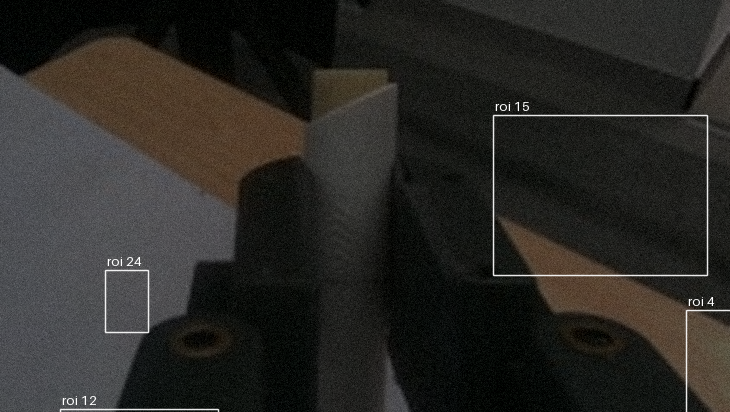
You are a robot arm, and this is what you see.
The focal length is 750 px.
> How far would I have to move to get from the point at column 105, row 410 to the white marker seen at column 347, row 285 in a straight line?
About 8.7 inches.
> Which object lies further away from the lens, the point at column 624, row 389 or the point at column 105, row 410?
The more distant is the point at column 105, row 410.
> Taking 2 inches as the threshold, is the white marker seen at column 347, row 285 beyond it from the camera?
Yes
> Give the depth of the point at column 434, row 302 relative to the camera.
It's about 3.2 inches away.
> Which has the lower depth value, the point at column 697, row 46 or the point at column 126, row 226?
It's the point at column 126, row 226.
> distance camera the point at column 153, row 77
Depth: 19.3 inches.
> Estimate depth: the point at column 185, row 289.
Somewhere near 13.0 inches.
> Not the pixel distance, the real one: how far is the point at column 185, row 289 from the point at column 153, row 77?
Straight line: 8.3 inches.
